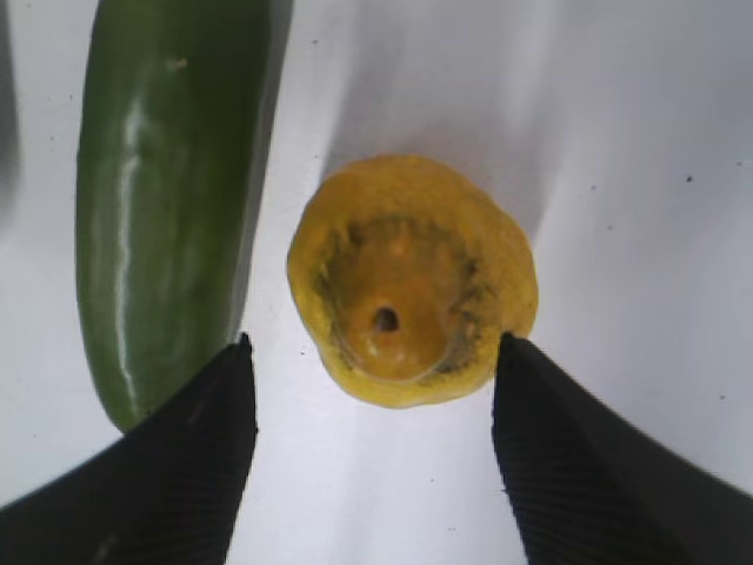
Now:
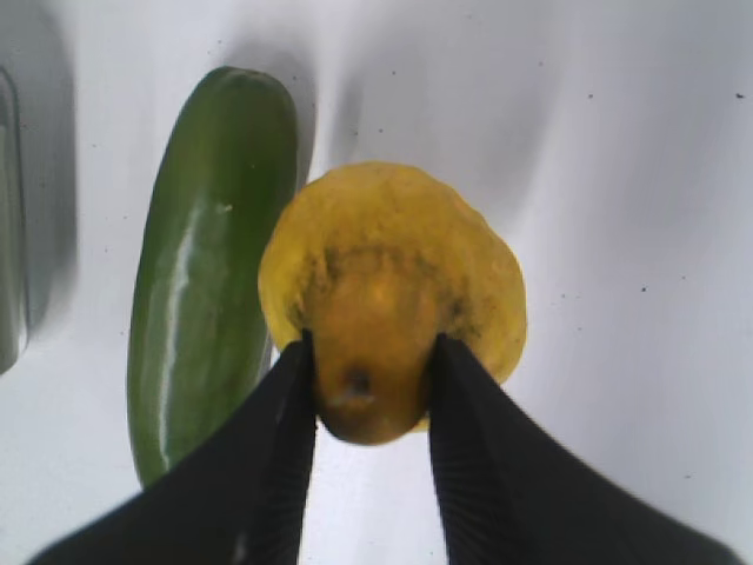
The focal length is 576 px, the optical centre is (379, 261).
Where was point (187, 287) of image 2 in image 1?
[138, 168]
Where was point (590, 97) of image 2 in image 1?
out of view
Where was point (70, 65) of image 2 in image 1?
out of view
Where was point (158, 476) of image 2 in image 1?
[120, 395]
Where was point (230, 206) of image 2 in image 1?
[183, 61]
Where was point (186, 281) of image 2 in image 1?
[136, 161]
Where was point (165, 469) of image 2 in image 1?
[128, 388]
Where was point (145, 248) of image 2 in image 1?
[85, 122]
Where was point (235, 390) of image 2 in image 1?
[205, 298]
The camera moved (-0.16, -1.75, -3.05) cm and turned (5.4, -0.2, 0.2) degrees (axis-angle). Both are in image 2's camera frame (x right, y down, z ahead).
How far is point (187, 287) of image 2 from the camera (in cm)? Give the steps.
In image 1: (138, 168)
Lens distortion: small
Without the rotation = (138, 168) rotated by (-5.4, 0.2, -0.2) degrees = (143, 224)
Parallax in y = 224 - 287 = -63 px
Pixels from centre = 224 - 261 = -37 px
Depth = (focal length * move down - pixels from centre * move ahead) / parallax = (576 * (-1.75) - (-37) * (-3.05)) / (-63) = (-1008 - 112.85) / (-63) = -1120.85 / (-63) = 17.8 cm
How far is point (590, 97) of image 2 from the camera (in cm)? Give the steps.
In image 1: out of view, so can't triangulate
Depth by eye: about 19.0 cm
